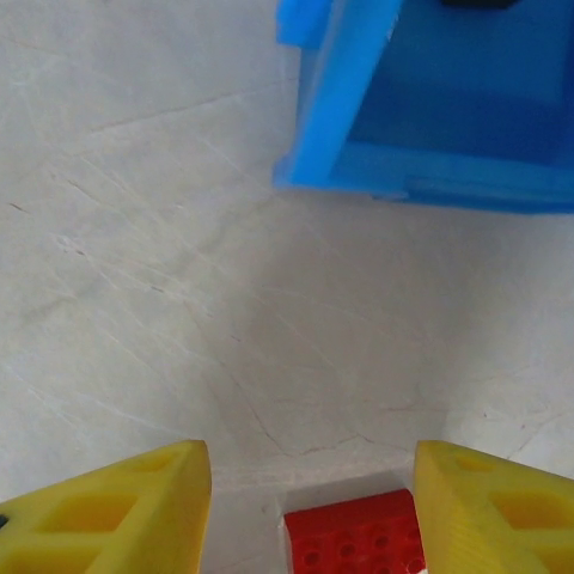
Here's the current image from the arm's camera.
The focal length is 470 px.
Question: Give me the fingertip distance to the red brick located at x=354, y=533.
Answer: Distance is 5.5 inches.

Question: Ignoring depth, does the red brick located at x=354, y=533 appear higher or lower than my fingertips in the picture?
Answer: The red brick located at x=354, y=533 is lower in the picture.

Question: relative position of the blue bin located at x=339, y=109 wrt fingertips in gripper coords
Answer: 0.3 inches right, 2.4 inches up and 2.4 inches forward.

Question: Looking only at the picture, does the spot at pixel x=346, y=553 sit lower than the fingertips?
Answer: Yes.

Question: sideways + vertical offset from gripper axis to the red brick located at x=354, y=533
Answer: Go 0.8 inches right and 4.7 inches down.

